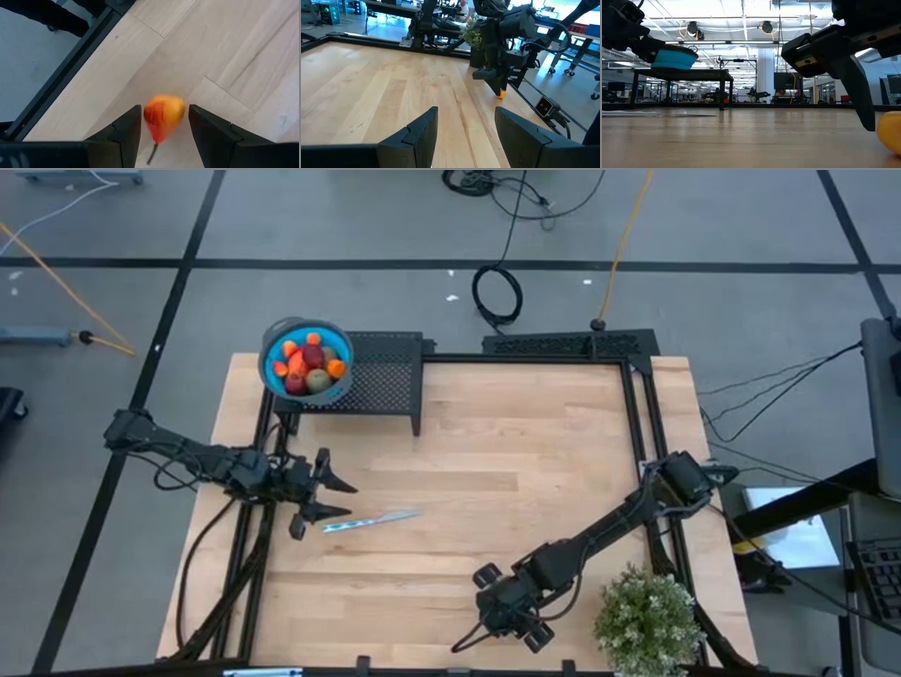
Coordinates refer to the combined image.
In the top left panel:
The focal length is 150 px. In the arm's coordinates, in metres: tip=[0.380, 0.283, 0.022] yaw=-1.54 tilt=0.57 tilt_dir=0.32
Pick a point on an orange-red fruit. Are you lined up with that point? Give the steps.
Orange-red fruit: at (163, 114)
Where the gripper would land: (164, 109)
Offset right in the picture ~ 0.000 m
Offset up in the picture ~ -0.003 m
Picture right, in the arm's axes = (cos(yaw), sin(yaw)) = (cos(-1.54), sin(-1.54)) = (0.031, -1.000)
Picture up, in the arm's axes = (-sin(yaw), cos(yaw)) = (1.000, 0.031)
Move = offset right * picture right + offset up * picture up = 0.000 * (0.031, -1.000) + (-0.003) * (1.000, 0.031) = (-0.003, 0.000) m
Goal = tip + move = (0.380, 0.283) + (-0.003, 0.000) = (0.377, 0.283) m
Distance to move = sqrt((-0.003)**2 + 0.000**2) = 0.003 m
Lined up (within 0.02 m)? 0.003 < 0.02, so yes
